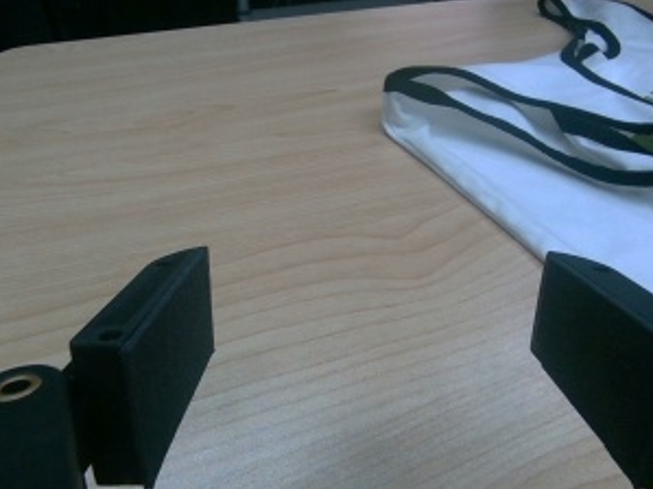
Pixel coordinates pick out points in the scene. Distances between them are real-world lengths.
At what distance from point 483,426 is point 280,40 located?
0.373m

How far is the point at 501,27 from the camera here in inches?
17.47

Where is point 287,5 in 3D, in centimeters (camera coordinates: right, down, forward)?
(-14.9, -90.8, 177.9)

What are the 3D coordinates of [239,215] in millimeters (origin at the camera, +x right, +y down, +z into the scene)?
(-39, -13, 214)

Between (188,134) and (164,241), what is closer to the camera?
(164,241)

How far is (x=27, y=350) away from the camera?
15.7 centimetres

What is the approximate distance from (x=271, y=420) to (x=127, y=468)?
0.074 m

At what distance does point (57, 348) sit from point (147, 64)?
0.282 metres

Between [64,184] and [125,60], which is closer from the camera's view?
[64,184]

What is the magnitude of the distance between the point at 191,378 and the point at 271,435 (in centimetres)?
5.6

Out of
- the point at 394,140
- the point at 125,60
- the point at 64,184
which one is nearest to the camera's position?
the point at 64,184

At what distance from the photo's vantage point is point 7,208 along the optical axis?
22.0cm

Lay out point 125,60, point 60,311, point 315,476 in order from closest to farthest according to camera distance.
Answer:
point 315,476, point 60,311, point 125,60

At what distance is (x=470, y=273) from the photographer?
183 mm

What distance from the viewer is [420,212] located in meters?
0.215

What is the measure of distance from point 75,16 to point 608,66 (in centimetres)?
132.3

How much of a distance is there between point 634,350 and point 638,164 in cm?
18.4

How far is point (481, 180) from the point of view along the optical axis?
224mm

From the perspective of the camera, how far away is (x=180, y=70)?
35.8 centimetres

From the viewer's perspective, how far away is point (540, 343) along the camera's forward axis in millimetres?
98

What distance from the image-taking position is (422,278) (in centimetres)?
18.1

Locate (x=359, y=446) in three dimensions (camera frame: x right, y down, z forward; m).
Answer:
(0.009, 0.056, 0.131)

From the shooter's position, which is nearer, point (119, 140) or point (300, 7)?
point (119, 140)
